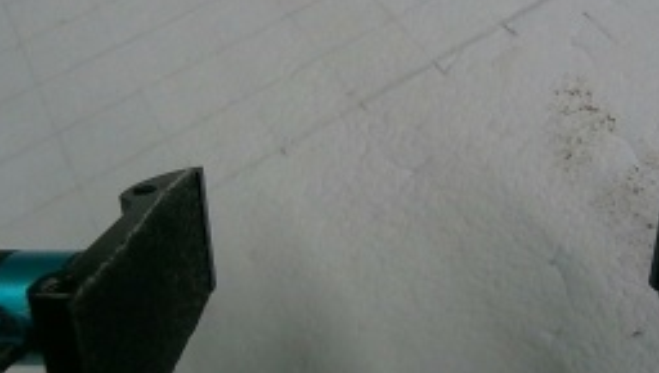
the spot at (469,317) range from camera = 116 mm
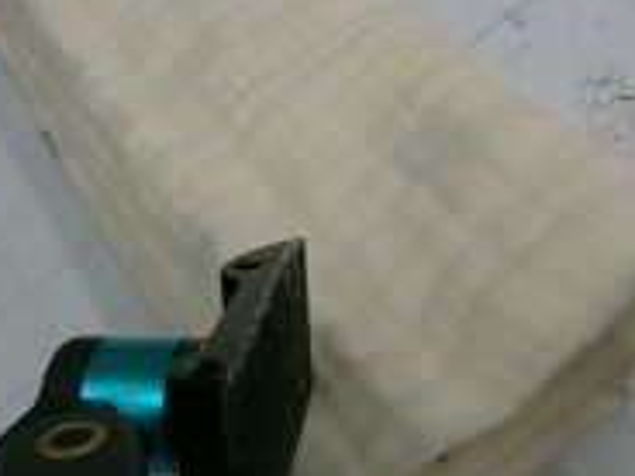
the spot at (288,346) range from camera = 91 mm
